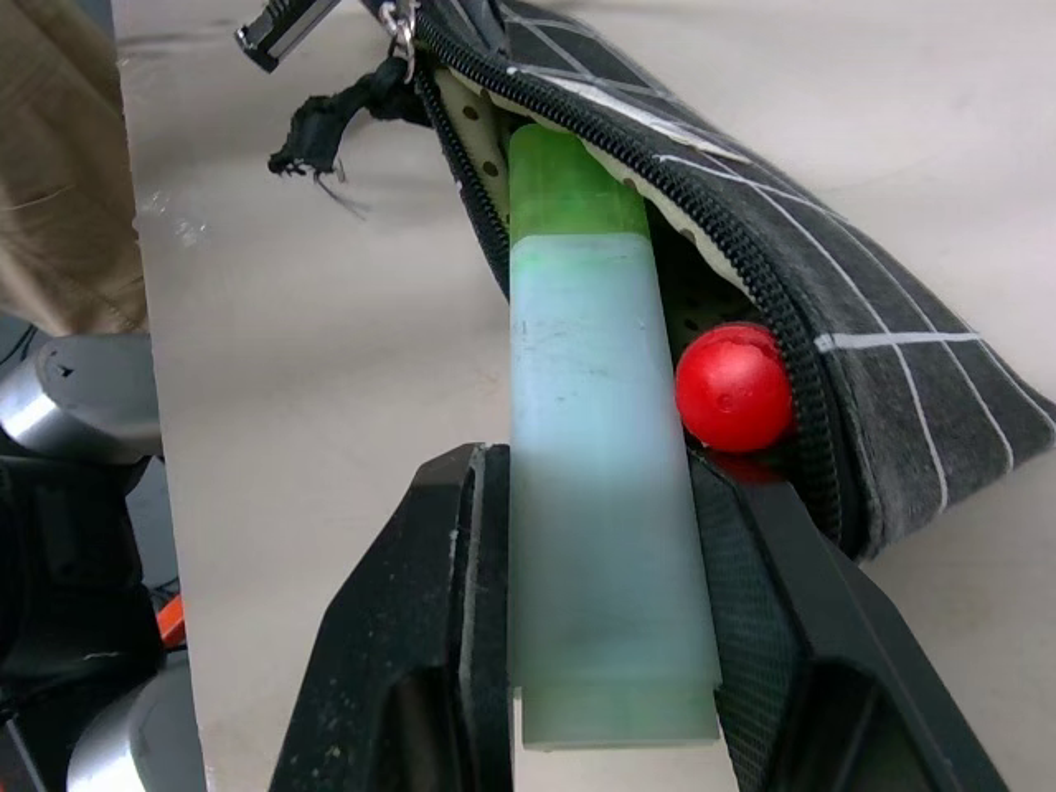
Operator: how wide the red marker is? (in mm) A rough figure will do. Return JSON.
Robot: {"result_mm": 17}
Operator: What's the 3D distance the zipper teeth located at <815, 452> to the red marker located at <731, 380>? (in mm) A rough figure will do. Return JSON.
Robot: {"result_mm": 16}
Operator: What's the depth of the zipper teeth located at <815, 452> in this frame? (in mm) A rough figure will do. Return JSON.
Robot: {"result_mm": 92}
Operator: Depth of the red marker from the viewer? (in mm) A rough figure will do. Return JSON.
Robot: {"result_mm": 90}
